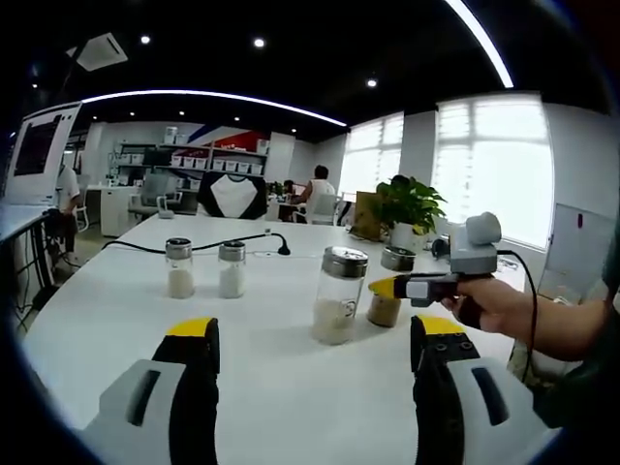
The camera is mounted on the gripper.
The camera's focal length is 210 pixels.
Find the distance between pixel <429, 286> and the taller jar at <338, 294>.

Somewhere around 11.0 centimetres.

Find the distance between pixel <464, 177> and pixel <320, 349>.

Somewhere around 262.0 centimetres.

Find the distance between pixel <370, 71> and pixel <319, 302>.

Somewhere around 318.3 centimetres.

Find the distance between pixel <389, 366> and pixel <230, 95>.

Somewhere around 391.0 centimetres.

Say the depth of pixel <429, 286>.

Its depth is about 20.9 centimetres.

